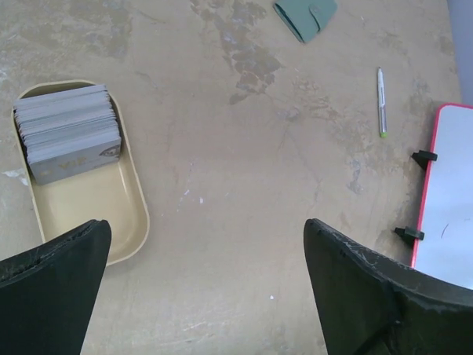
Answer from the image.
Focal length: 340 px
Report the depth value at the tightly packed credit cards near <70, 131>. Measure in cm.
31.8 centimeters
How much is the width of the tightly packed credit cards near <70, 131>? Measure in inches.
3.4 inches
